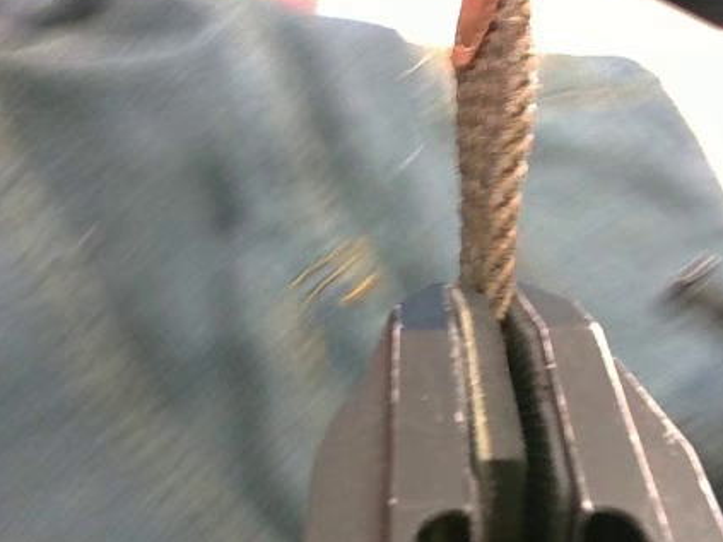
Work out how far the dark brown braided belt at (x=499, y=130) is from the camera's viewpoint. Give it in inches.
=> Around 3.2 inches.
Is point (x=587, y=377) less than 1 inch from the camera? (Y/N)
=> N
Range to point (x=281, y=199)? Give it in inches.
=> Looks like 9.4 inches.
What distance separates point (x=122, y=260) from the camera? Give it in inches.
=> Looks like 8.1 inches.
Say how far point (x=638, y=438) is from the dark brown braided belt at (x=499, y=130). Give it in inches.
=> I'd say 1.6 inches.
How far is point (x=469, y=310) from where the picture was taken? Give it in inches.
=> Depth: 3.0 inches.
